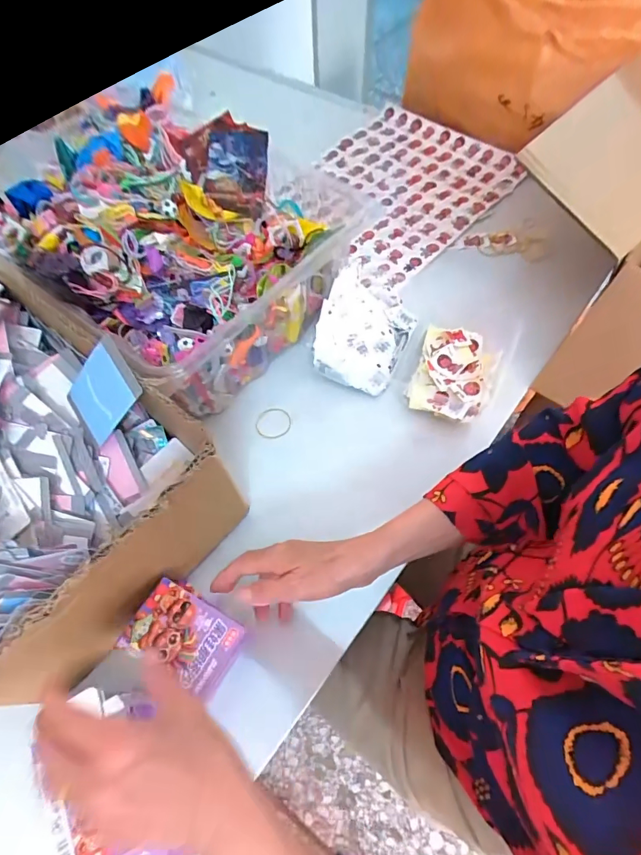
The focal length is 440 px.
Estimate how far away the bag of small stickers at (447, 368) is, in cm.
53.7
